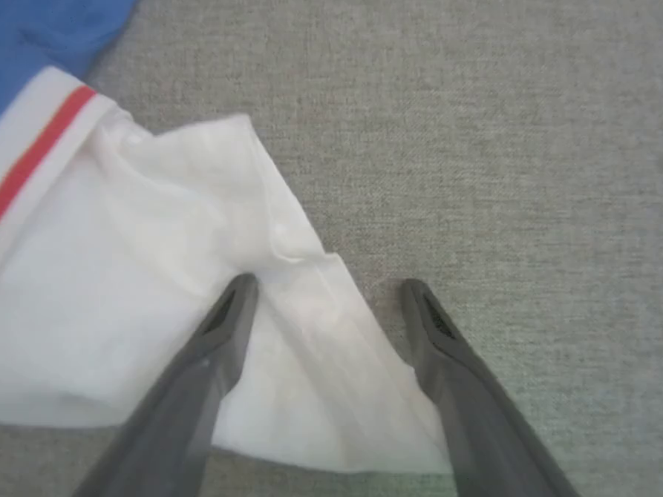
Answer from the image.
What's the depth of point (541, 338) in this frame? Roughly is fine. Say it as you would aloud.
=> Ten centimetres
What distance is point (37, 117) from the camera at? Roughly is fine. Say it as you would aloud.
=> Nine centimetres
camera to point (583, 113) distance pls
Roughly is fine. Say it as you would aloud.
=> Eleven centimetres
